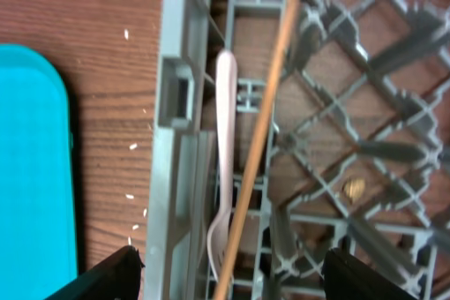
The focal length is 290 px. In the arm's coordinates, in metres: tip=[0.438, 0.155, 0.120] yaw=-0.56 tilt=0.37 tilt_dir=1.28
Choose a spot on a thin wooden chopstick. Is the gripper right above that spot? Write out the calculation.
Thin wooden chopstick: pixel (275, 61)
Spot straight below the gripper: (248, 195)
Offset right in the image ≈ 0.019 m
Offset up in the image ≈ 0.092 m
Image right, in the arm's axes = (cos(yaw), sin(yaw)) = (cos(-0.56), sin(-0.56)) = (0.847, -0.531)
Image up, in the arm's axes = (-sin(yaw), cos(yaw)) = (0.531, 0.847)
Move = offset right × image right + offset up × image up = 0.019 × (0.847, -0.531) + 0.092 × (0.531, 0.847) = (0.065, 0.068) m
Goal = tip + move = (0.438, 0.155) + (0.065, 0.068) = (0.503, 0.223) m
Distance to move = √(0.065² + 0.068²) = 0.094 m
Lined up (within 0.02 m)? 0.094 ≥ 0.02, so no
